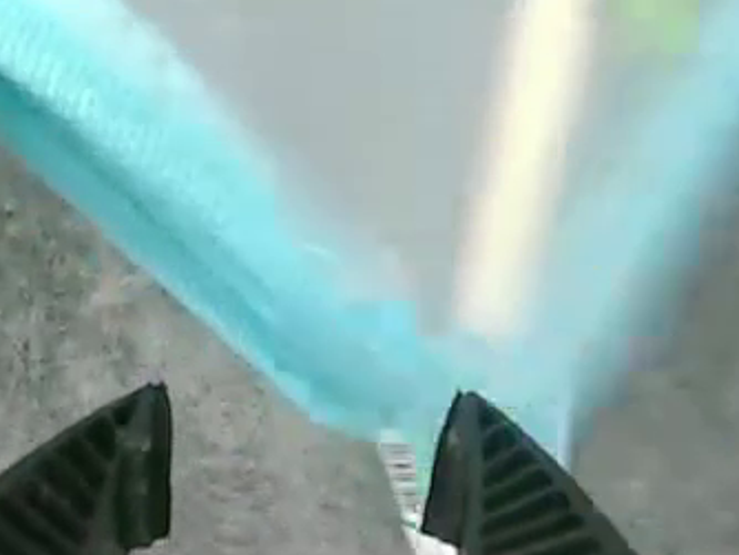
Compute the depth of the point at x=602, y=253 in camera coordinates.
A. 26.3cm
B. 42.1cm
A.
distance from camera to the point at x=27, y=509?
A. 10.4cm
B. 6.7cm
A.
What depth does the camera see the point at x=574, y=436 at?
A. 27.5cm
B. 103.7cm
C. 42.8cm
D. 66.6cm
A.
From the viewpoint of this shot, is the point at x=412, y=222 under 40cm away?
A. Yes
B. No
A.
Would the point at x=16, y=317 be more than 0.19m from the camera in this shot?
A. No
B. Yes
B.
